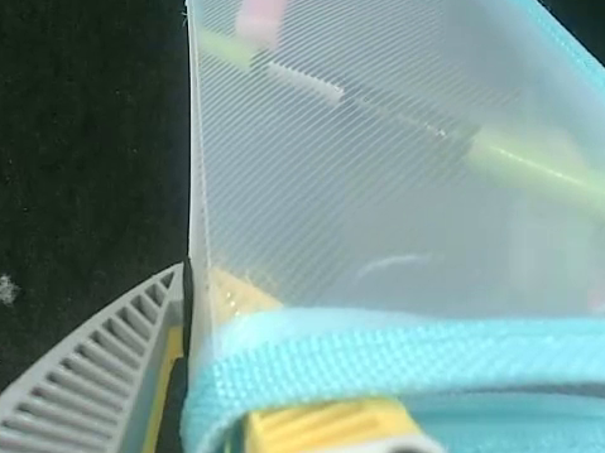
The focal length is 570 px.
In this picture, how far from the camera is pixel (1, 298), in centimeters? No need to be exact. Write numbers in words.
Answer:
Twenty-four centimetres.
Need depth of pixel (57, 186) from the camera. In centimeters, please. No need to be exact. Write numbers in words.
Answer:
Twenty-four centimetres.
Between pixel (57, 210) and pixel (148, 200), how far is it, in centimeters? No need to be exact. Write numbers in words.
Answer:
Four centimetres.
